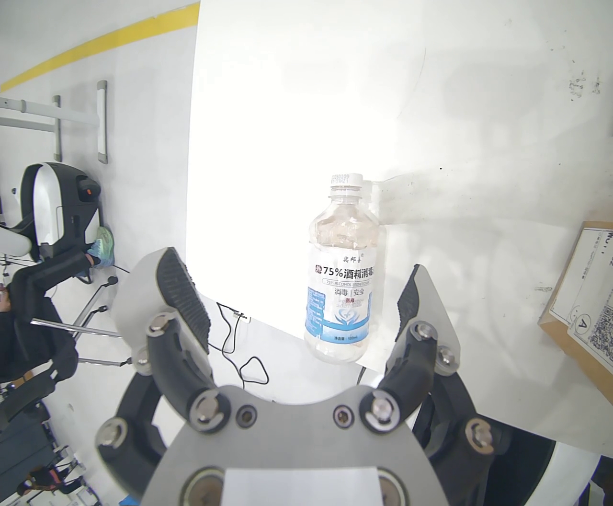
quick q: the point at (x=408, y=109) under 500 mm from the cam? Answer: yes
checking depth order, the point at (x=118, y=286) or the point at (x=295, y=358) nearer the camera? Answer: the point at (x=295, y=358)
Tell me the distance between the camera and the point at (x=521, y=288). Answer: approx. 193 mm
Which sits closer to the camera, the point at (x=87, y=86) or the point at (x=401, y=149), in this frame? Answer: the point at (x=401, y=149)
